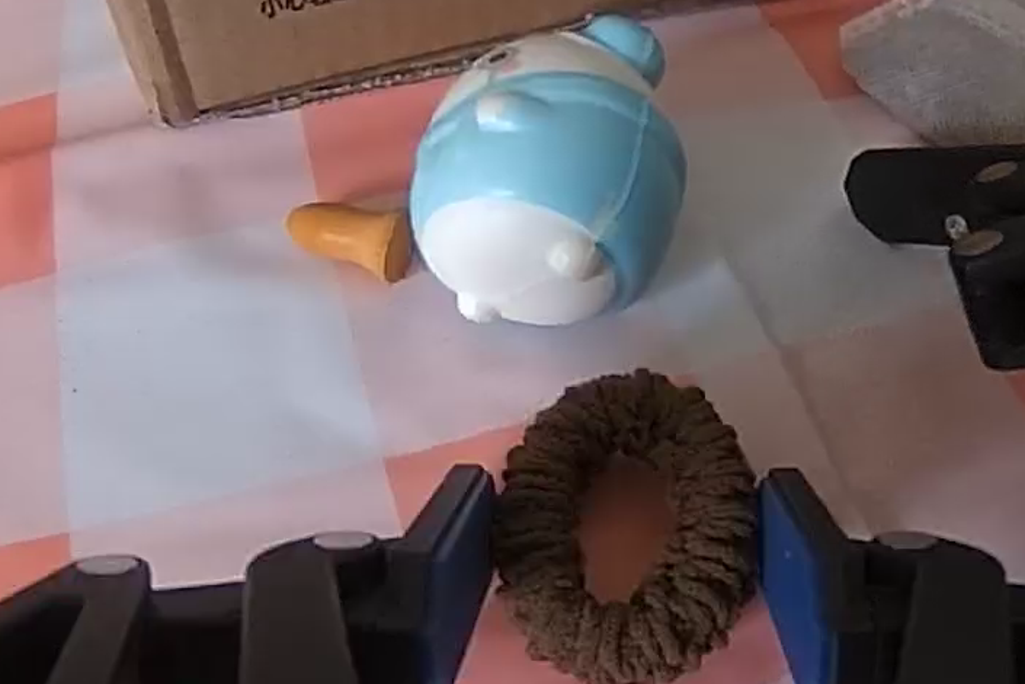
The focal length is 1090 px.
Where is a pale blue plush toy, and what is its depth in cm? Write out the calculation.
Position in the image: (548, 160)
Edges: (517, 41), (575, 320)
Size in pixels = √((575 - 517)² + (320 - 41)²) = 285 px
True size ≈ 4.5 cm
Depth = focal length × true size / size in pixels = 1090 × 4.5 / 285 = 17.2 cm
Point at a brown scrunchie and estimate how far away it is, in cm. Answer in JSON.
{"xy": [637, 641], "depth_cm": 13.6}
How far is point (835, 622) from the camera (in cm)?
9.4
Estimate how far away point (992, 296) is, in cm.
13.5
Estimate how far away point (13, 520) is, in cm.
15.5
